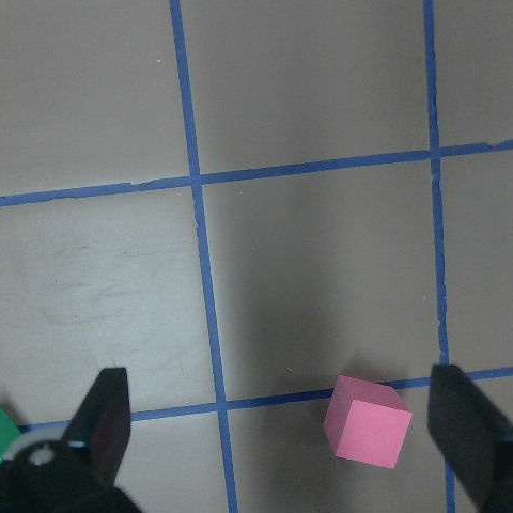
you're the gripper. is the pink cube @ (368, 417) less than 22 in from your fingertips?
Yes.
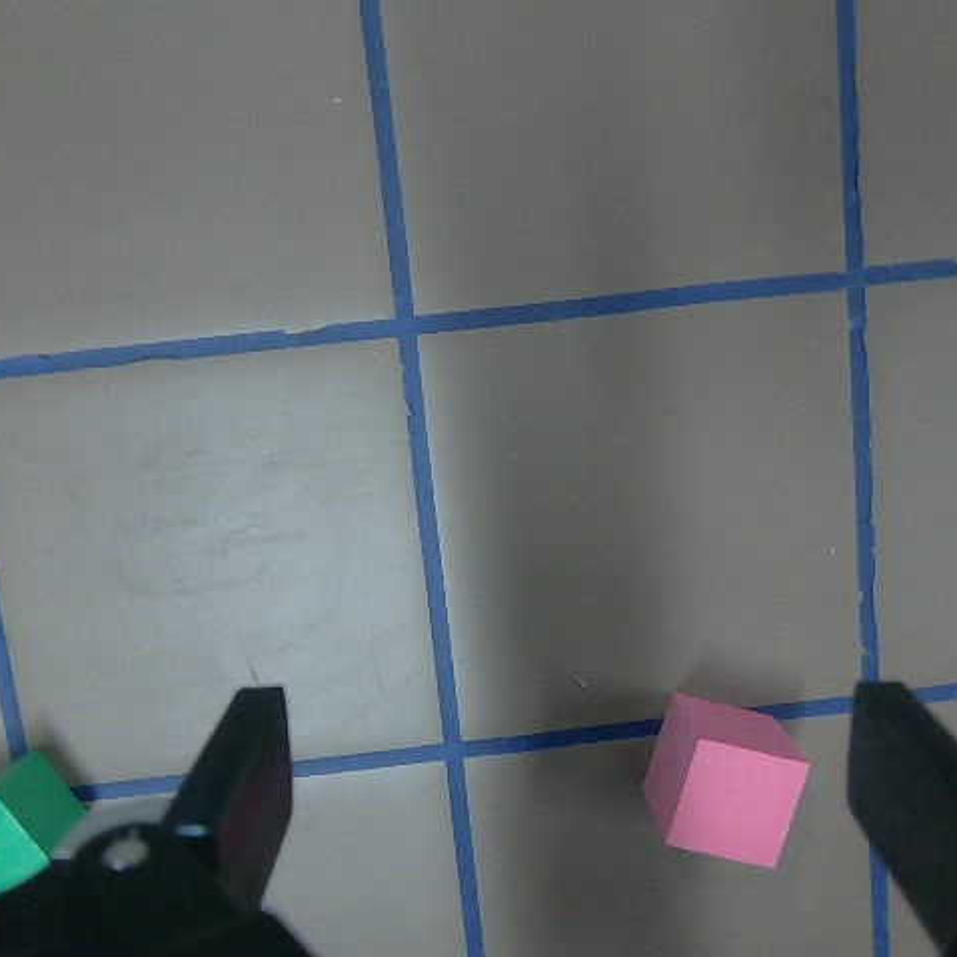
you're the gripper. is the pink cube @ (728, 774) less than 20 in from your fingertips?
Yes.
